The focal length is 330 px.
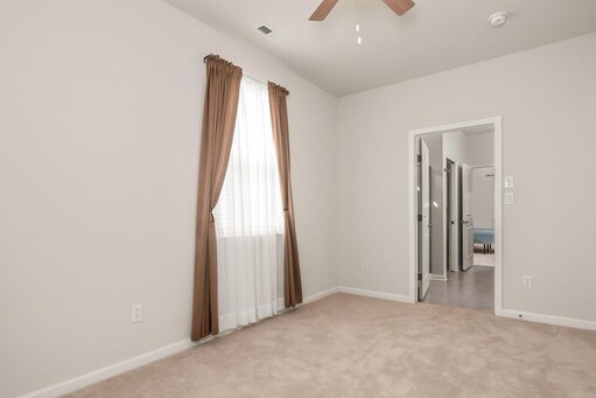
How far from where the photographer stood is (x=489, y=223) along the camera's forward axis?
28.1 ft

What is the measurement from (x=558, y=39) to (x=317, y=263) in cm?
346

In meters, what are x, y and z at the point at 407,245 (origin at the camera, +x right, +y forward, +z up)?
(1.38, 4.03, -0.58)

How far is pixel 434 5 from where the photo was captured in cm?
263

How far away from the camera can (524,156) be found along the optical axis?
10.7 ft

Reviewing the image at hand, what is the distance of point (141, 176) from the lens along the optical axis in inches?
99.9

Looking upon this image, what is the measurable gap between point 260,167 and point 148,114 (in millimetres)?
1168

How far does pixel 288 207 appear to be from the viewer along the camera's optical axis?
3.69 m

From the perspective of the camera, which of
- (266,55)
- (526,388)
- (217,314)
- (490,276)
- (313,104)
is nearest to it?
(526,388)

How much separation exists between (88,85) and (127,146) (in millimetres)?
436

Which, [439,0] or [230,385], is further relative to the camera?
[439,0]

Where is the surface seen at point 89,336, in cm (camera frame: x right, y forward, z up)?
(-136, 223, -91)

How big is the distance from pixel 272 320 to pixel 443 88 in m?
3.25

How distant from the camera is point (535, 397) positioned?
1.81 m

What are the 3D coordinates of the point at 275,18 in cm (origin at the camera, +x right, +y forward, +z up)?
(-18, 289, 153)

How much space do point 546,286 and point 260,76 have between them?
11.7 feet

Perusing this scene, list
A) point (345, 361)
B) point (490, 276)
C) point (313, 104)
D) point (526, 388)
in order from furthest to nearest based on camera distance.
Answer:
point (490, 276)
point (313, 104)
point (345, 361)
point (526, 388)

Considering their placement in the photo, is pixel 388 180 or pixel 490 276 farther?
pixel 490 276

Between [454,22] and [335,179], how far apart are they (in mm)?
2349

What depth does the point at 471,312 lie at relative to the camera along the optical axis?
345 cm

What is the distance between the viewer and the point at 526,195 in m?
3.22

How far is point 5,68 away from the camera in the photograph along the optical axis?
1.99 meters
